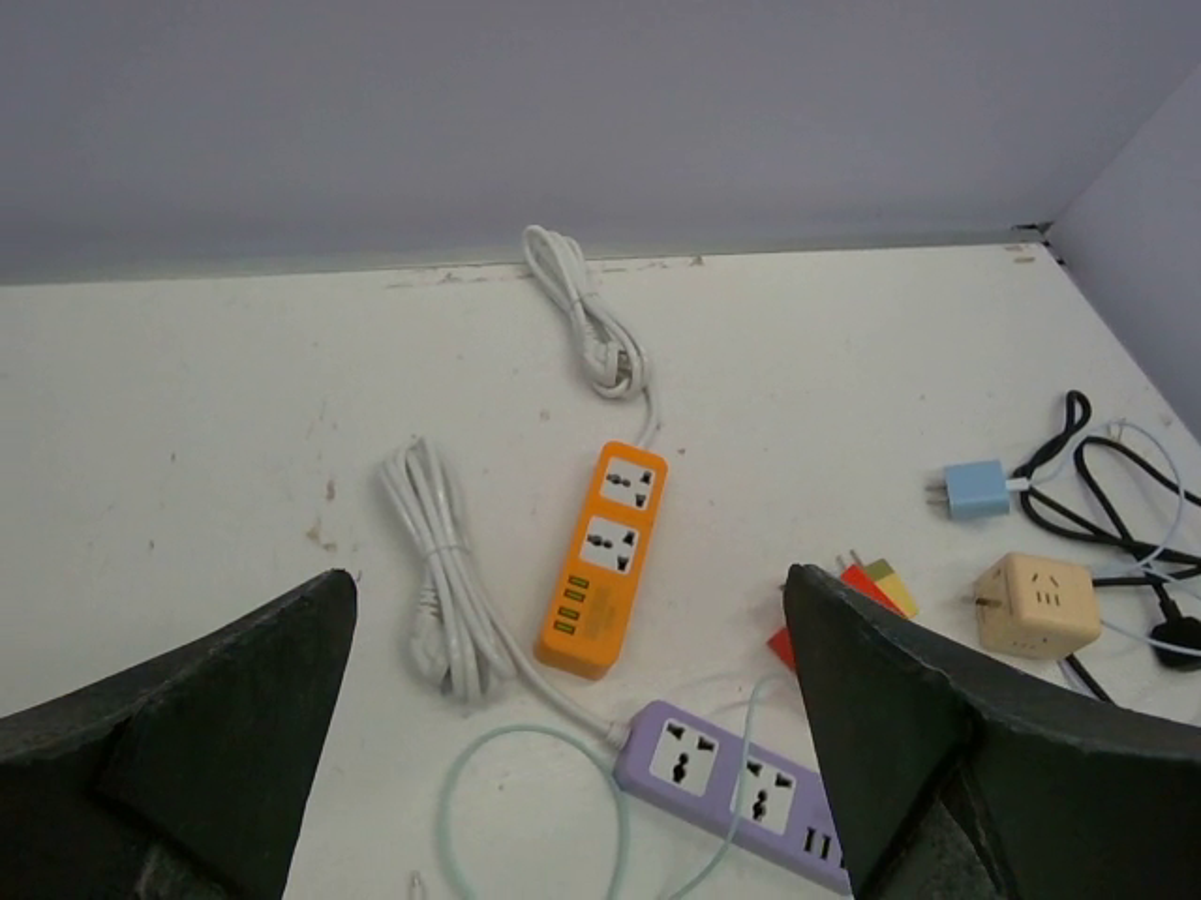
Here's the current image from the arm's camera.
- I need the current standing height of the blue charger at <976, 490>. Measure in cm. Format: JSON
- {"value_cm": 4.1}
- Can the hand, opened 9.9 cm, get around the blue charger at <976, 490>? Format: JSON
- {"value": true}
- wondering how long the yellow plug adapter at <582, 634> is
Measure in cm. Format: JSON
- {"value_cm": 16.1}
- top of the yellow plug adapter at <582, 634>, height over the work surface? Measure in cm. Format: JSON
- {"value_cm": 3.1}
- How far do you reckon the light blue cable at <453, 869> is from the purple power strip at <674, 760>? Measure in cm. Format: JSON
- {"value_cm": 13.2}
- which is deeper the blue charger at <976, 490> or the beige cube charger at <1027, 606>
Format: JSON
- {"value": "blue charger"}
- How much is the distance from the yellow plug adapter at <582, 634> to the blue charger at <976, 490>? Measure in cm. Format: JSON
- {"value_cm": 33.7}
